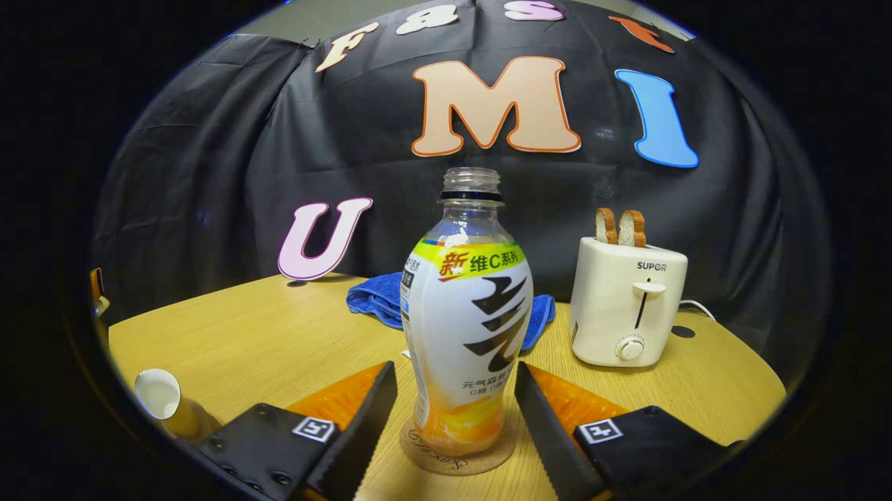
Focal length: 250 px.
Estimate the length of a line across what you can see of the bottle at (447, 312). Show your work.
Real size ≈ 5.6 cm
Edges: (402, 315), (531, 308)
Apparent size = √((531 − 402)² + (315 − 308)²) = 129 px
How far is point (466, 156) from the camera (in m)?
0.503
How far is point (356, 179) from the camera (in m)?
0.594
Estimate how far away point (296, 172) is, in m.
0.613
